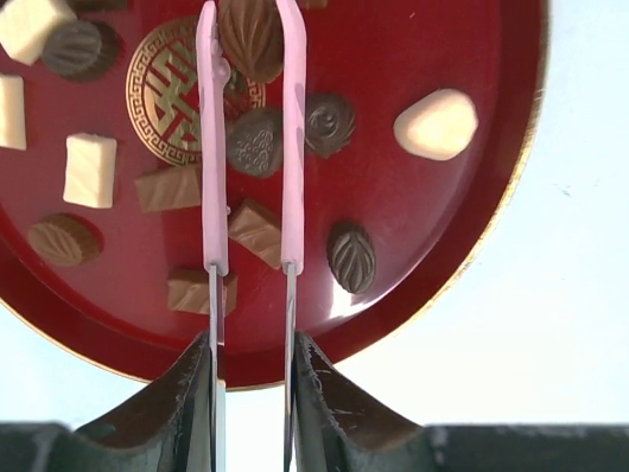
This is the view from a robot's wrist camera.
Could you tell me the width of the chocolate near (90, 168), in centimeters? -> Around 2.3 centimeters
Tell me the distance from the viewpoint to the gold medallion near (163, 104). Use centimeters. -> Around 23.0 centimeters
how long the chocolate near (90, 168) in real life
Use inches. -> Around 1.4 inches
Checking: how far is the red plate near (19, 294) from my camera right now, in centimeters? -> Around 26.0 centimeters
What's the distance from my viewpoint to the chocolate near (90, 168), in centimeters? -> Around 23.1 centimeters
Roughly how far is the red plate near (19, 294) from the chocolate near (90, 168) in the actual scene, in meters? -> Around 0.086 meters
